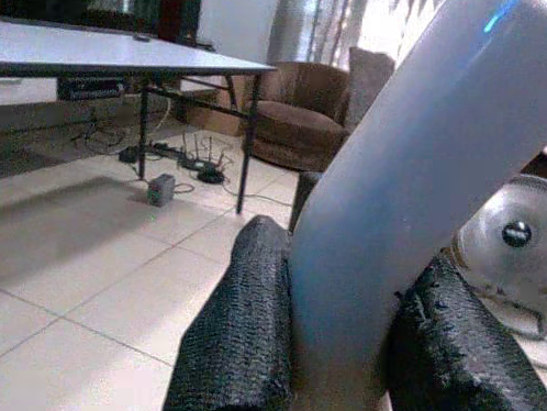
**Question:** Range to the surface at column 330, row 324? Measure in m. Tell me briefly.
**Answer:** Its depth is about 0.072 m.

**Question:** I'd like the distance from the camera to the surface at column 403, row 267. Measure in m. Tell me briefly.
**Answer:** Approximately 0.067 m.

**Question:** Not the pixel distance, the real one: how far is the surface at column 427, row 332 from the surface at column 339, row 295? Measure in m. Tell me briefly.
**Answer:** 0.014 m

